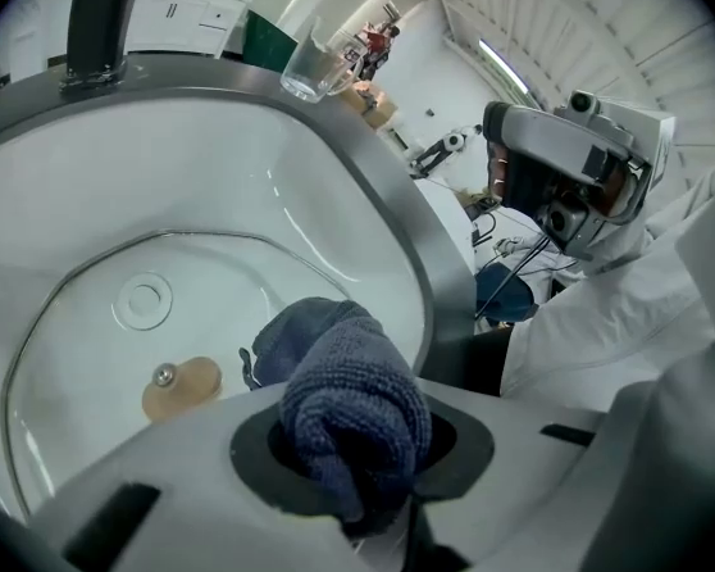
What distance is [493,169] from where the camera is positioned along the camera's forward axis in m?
0.123

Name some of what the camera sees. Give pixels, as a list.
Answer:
- dark blue cloth [354, 402]

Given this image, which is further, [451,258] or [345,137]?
[451,258]

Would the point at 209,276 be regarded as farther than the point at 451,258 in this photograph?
No

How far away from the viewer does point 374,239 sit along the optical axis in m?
0.227

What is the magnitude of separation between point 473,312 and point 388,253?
0.189 meters

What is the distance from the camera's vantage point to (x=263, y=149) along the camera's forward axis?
0.192 m

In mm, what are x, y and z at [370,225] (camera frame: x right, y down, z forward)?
(16, -73, 223)

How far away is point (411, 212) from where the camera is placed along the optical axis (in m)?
0.260

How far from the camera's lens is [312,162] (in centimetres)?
20.7

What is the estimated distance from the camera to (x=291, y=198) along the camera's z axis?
0.225m

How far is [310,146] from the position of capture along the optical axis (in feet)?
0.655

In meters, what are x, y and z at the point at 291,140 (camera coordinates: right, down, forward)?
(-0.080, -0.177, 0.193)

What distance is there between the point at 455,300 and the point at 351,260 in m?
0.153

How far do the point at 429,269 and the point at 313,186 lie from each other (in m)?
0.176

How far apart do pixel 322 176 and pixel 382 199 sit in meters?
0.079

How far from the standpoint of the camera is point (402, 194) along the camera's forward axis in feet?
0.872
